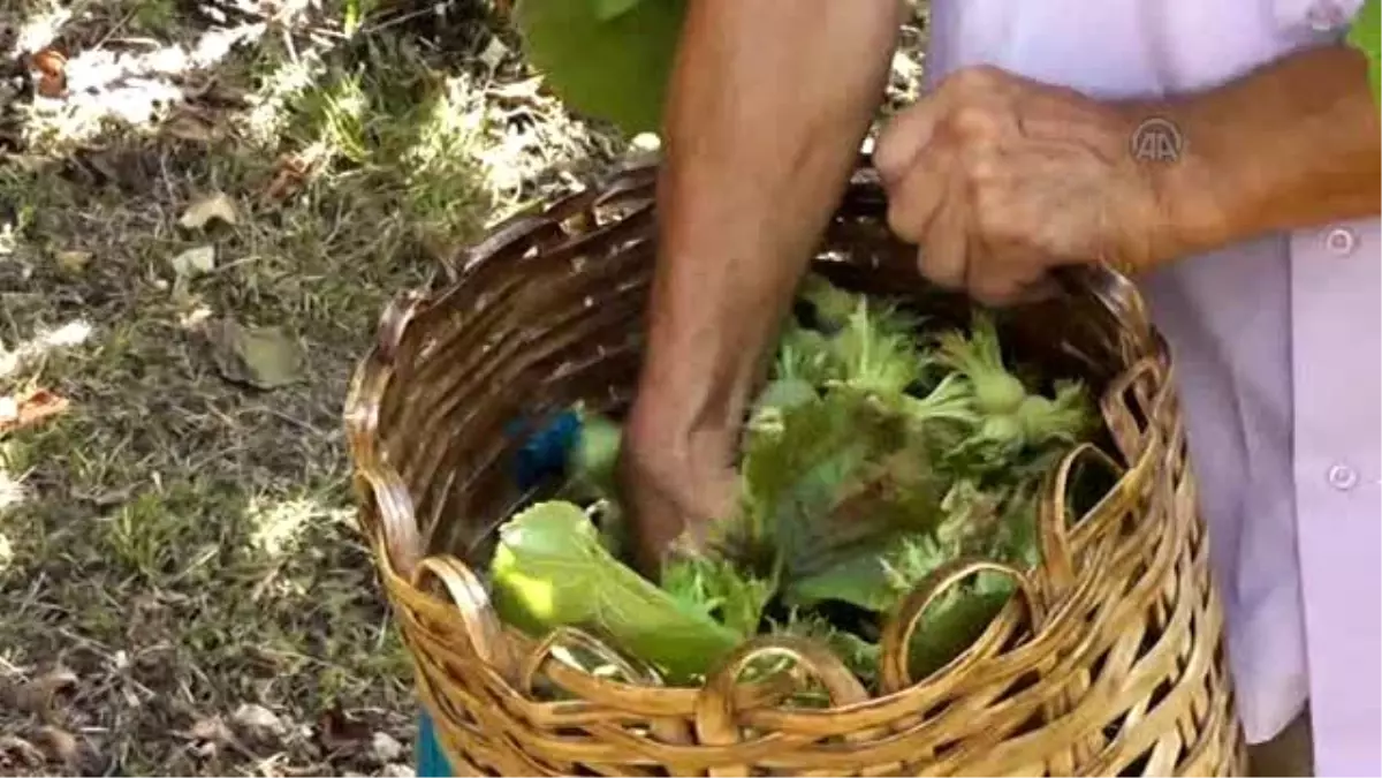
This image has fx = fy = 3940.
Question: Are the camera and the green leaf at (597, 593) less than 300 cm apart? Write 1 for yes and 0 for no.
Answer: 1

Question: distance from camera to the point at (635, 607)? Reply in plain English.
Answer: I'd say 157 cm.

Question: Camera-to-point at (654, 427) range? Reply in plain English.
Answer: The point at (654, 427) sits about 174 cm away.

